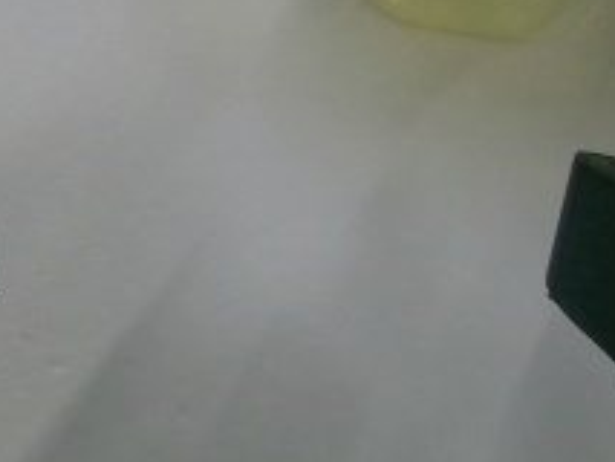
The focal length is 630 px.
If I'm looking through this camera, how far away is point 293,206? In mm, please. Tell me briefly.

Point 293,206 sits 153 millimetres from the camera.

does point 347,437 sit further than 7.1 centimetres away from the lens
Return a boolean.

true

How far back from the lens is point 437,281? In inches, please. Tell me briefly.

The camera sees point 437,281 at a depth of 5.8 inches.

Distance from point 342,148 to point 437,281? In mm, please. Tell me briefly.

The vector from point 437,281 to point 342,148 has a length of 41 millimetres.

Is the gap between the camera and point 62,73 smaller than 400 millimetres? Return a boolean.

true

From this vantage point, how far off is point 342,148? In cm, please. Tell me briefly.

Point 342,148 lies at roughly 16.2 centimetres from the camera.

